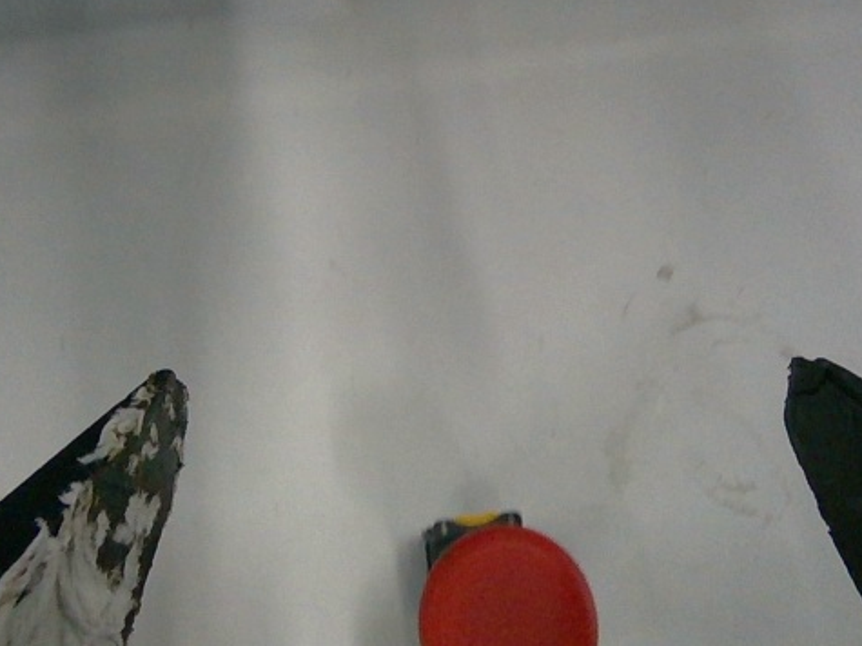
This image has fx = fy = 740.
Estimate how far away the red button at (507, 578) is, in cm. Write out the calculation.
Real size ≈ 3.3 cm
Edges: (427, 578), (585, 578)
Size in the image = 585 - 427 = 158 px
Depth = focal length · real size / size in the image = 740 · 3.3 / 158 = 15.5 cm
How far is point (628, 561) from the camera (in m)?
0.222
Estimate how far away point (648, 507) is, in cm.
22.8
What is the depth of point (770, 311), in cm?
25.3
